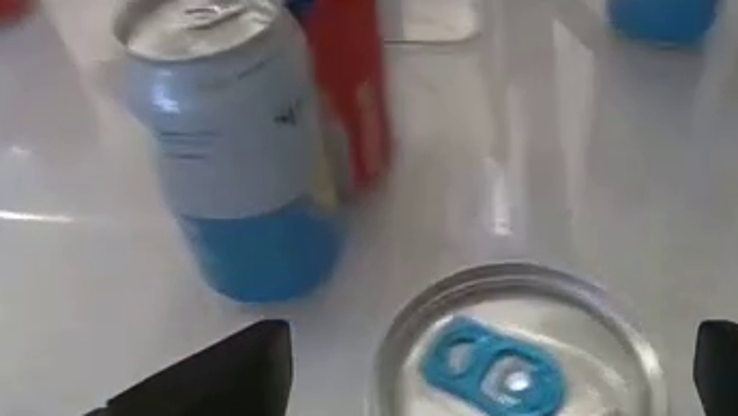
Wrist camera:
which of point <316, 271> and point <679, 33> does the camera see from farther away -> Point <679, 33>
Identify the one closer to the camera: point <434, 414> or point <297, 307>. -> Point <434, 414>
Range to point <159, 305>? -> Approximately 318 millimetres
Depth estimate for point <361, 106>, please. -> Approximately 312 millimetres
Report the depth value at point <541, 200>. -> Approximately 339 millimetres
